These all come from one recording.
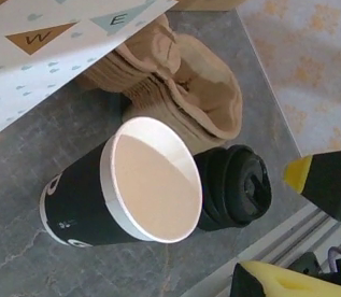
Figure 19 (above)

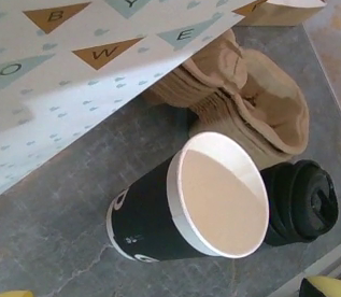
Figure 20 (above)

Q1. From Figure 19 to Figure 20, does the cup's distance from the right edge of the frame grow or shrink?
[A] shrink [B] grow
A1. A

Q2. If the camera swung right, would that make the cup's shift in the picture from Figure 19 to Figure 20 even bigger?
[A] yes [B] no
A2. B

